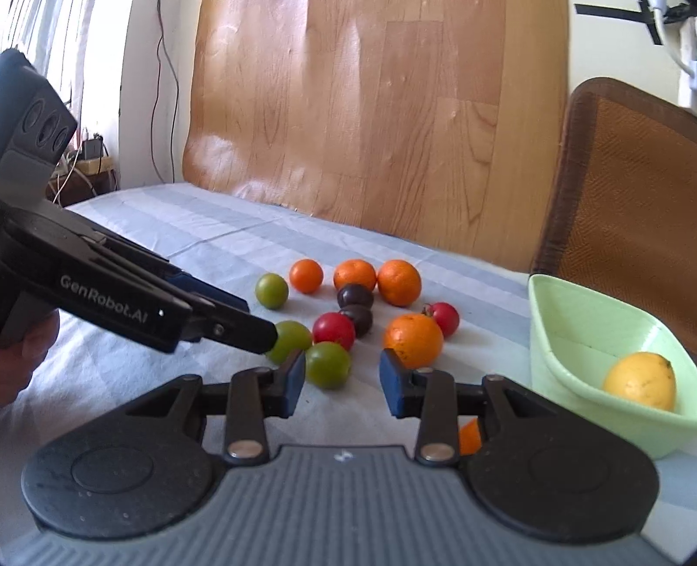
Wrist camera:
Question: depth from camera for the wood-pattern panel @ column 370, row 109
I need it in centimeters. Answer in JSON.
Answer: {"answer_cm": 44.6}

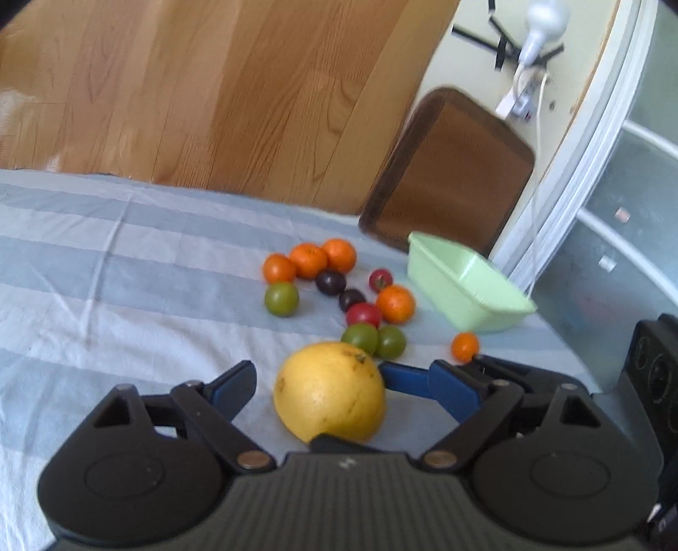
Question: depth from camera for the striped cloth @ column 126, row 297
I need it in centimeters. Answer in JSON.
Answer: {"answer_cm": 18.9}

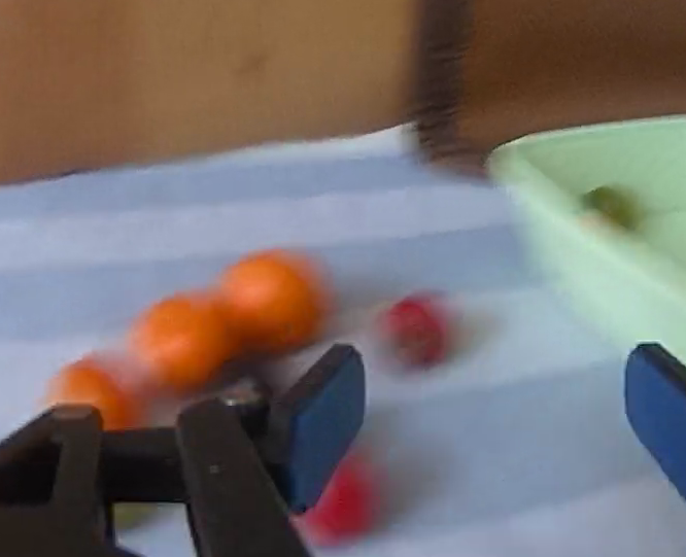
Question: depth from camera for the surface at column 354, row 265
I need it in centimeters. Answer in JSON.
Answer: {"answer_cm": 36.4}

